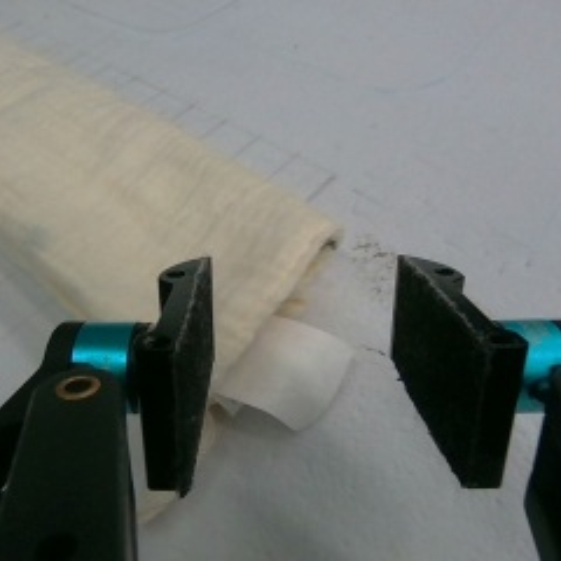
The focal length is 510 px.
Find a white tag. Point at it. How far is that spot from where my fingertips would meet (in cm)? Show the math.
Where the fingertips would meet: at (291, 318), depth ≈ 11.2 cm
White tag: at (288, 375), depth ≈ 14.7 cm
Forward = object depth − fingertip depth = 14.7 − 11.2 = 3.5 cm
Right of the fingertips ≈ 0.2 cm
Down from the fingertips ≈ 1.9 cm
Distance = √(forward² + right² + down²) = √(3.5² + 0.2² + 1.9²) = 4.0 cm
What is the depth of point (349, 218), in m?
0.188
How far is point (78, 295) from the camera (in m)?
0.153
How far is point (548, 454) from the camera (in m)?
0.069
